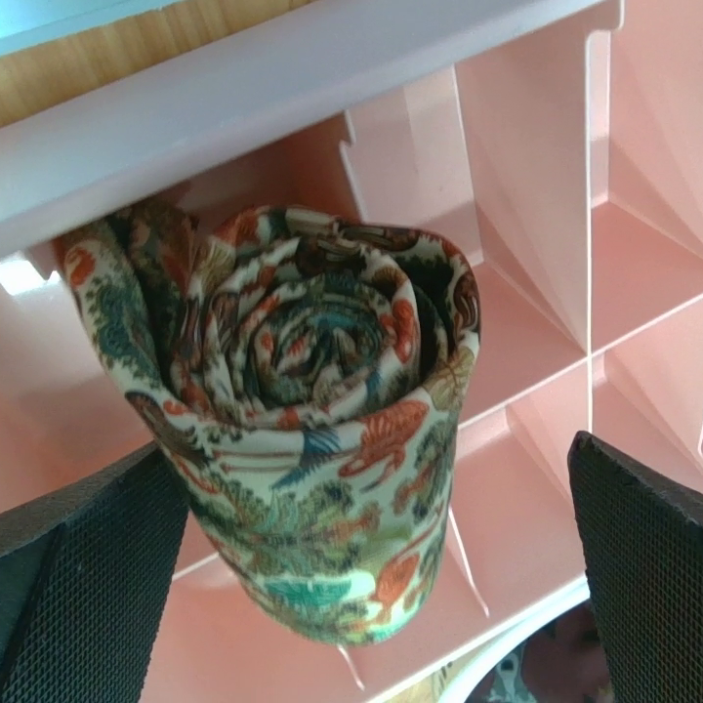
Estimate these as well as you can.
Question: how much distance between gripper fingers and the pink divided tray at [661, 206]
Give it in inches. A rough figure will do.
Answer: 6

